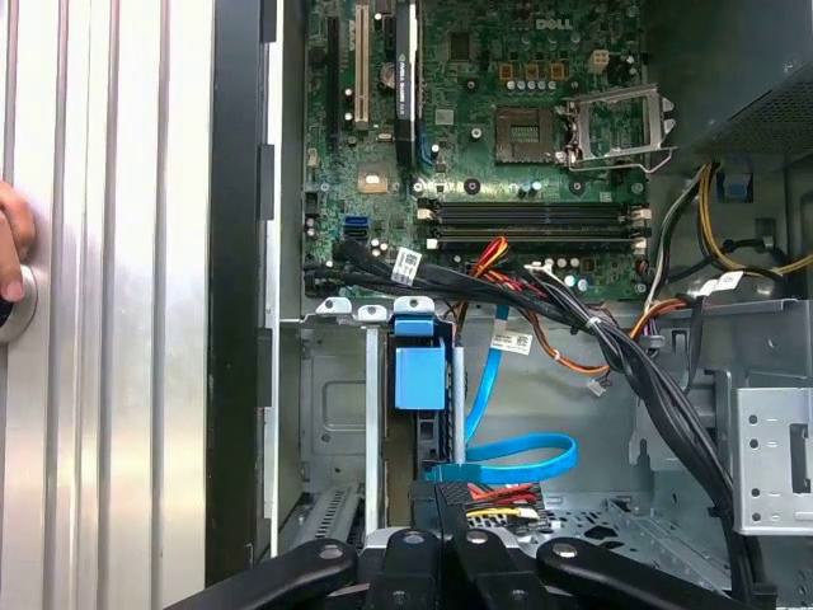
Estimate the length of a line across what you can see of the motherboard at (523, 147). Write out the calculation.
Actual size ~ 23.3 cm
Opposite edges: (308, 142), (643, 151)
Size in the image = sqrt((643 - 308)**2 + (151 - 142)**2) = 335 px
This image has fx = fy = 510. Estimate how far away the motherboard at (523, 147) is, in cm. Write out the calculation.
Depth = focal length * actual size / size in the image = 510 * 23.3 / 335 = 35.5 cm
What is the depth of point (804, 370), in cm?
21.6
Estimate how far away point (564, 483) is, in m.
0.37
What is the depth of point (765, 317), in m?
0.24
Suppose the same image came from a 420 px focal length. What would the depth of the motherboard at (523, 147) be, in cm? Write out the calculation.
Depth = focal length * actual size / size in the image = 420 * 23.3 / 335 = 29.2 cm
